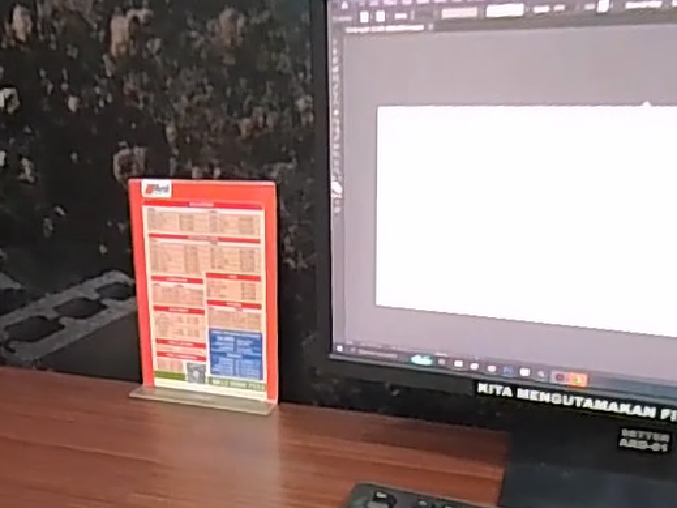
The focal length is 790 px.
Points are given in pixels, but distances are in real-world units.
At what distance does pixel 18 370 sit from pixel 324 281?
1.469ft

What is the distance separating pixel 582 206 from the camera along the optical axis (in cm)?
56.5

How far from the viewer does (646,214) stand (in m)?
0.548

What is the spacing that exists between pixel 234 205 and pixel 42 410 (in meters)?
0.291

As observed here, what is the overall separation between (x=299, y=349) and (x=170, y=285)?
144 mm

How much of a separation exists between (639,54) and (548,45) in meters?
0.053

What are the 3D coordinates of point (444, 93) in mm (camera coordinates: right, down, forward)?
(68, -103, 570)

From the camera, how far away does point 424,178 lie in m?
0.590

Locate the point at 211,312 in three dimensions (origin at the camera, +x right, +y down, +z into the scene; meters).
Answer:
(-0.126, 0.060, 0.768)

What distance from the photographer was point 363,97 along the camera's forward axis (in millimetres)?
584

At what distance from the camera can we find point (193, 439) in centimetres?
70.5

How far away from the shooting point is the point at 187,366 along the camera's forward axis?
78.5cm

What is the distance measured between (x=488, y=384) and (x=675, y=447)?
0.158 meters

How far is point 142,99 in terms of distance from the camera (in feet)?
2.440

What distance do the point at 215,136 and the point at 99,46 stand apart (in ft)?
0.442

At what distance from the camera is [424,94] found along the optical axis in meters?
0.573

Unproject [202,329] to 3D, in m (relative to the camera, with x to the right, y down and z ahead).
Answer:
(-0.137, 0.077, 0.773)

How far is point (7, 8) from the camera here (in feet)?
2.486
